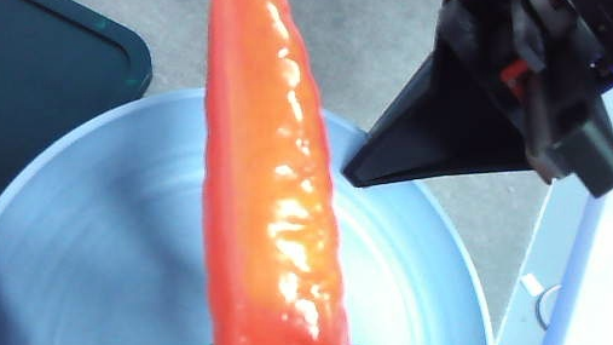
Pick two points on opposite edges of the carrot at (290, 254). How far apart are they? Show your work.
Physical span ≈ 2.9 cm
Endpoints: (205, 256), (339, 253)
Span in the image = √((339 - 205)² + (256 - 253)²) = 134 px
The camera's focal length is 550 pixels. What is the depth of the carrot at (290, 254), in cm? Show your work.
Distance = focal length × physical span / span in the image = 550 × 2.9 / 134 = 11.9 cm
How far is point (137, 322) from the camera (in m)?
0.23
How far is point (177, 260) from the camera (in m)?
0.24
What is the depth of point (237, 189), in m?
0.12
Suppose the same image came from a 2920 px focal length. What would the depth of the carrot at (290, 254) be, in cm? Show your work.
Distance = focal length × physical span / span in the image = 2920 × 2.9 / 134 = 63.2 cm
